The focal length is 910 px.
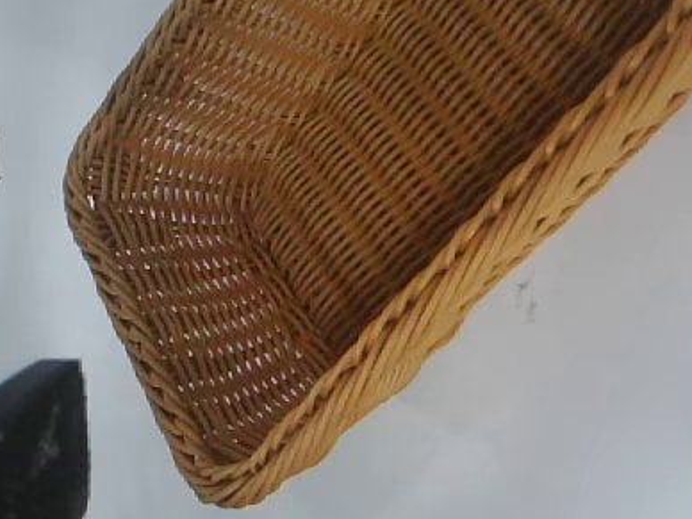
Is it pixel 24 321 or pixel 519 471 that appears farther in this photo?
pixel 24 321

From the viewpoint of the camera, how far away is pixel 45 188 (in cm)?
55.4

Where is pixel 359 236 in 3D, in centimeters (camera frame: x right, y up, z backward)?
(0.6, 1.0, -39.2)

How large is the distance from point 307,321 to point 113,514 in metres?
0.166

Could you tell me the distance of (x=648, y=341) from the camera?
1.032 ft

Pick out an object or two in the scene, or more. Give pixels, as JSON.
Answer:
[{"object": "basket", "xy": [607, 123]}]

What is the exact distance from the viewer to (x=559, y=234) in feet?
1.112

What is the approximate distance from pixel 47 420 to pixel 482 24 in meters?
0.288

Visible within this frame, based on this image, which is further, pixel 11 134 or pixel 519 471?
pixel 11 134

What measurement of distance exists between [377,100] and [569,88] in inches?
3.58

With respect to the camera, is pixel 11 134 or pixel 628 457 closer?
pixel 628 457

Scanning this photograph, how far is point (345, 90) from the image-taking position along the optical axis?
403mm

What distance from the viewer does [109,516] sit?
1.610ft

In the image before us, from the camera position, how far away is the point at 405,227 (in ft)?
1.236

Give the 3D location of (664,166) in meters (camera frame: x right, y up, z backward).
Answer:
(0.112, 0.032, -0.315)

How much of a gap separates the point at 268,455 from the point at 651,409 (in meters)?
0.132

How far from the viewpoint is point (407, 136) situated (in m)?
0.379

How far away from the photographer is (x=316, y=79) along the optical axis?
40.2cm
